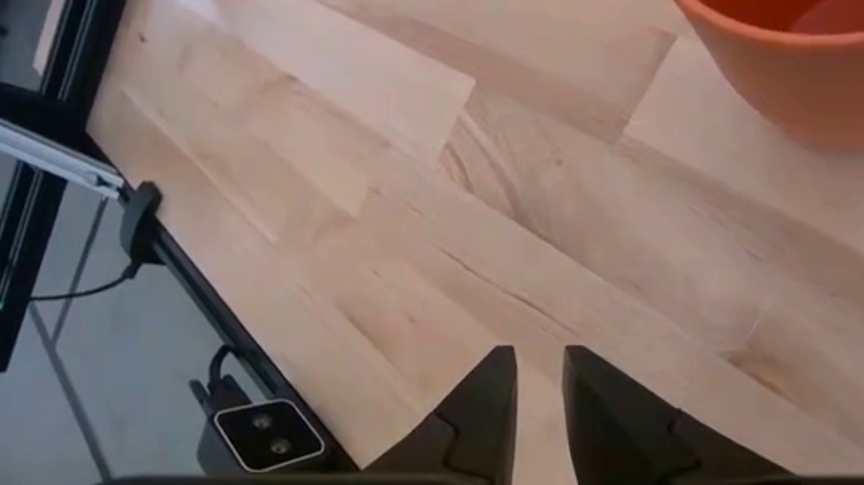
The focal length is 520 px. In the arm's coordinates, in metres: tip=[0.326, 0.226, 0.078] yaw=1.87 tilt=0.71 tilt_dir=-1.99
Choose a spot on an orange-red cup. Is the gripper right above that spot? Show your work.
Orange-red cup: pixel (856, 58)
Spot straight below the gripper: (665, 346)
Gap right in the image: about 0.058 m
Gap up in the image: about 0.051 m
Image right, in the arm's axes = (cos(yaw), sin(yaw)) = (cos(1.87), sin(1.87)) = (-0.295, 0.956)
Image up, in the arm's axes = (-sin(yaw), cos(yaw)) = (-0.956, -0.295)
Move = gap right * image right + gap up * image up = 0.058 * (-0.295, 0.956) + 0.051 * (-0.956, -0.295) = (-0.066, 0.040) m
Target = tip + move = (0.326, 0.226) + (-0.066, 0.040) = (0.260, 0.266) m
Length of the move = sqrt((-0.066)^2 + 0.040^2) = 0.077 m
Lined up (within 0.02 m)? 0.077 >= 0.02, so no
